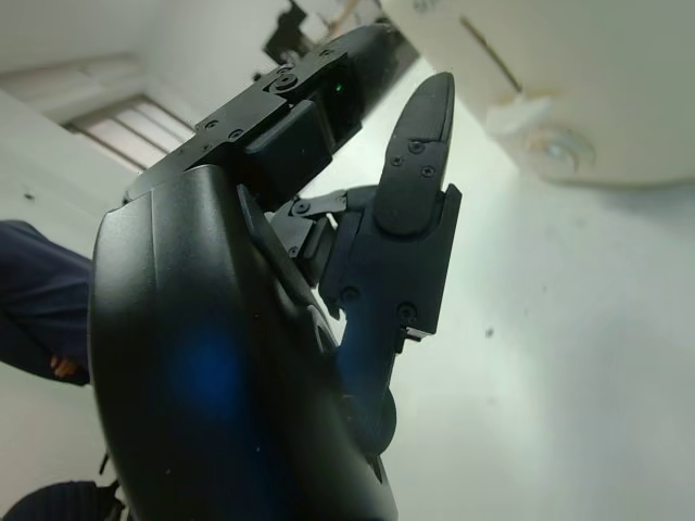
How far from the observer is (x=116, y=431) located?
50mm

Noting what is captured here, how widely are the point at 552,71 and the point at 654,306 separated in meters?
0.10

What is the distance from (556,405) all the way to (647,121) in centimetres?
12.1

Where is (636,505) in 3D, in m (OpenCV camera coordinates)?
(0.100, 0.085, 0.102)

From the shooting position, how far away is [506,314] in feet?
0.58

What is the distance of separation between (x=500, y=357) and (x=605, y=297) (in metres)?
0.06

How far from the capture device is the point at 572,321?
0.15 m

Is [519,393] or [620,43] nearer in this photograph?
[620,43]

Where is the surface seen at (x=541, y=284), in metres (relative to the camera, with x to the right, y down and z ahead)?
(0.106, 0.017, 0.169)

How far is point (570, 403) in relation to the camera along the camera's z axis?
0.13 meters

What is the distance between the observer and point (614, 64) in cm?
11.4

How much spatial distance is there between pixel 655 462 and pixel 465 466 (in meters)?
0.07

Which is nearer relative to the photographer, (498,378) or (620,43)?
(620,43)

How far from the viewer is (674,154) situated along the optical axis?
12.9cm

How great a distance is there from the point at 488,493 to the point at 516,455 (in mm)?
21

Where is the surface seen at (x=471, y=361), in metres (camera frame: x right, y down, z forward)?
(0.073, 0.061, 0.178)

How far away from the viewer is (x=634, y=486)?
10.5cm

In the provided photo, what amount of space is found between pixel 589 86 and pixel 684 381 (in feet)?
0.37

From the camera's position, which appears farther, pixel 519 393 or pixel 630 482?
pixel 519 393

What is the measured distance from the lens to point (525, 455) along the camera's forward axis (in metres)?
0.14

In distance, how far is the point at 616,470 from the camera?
0.365ft
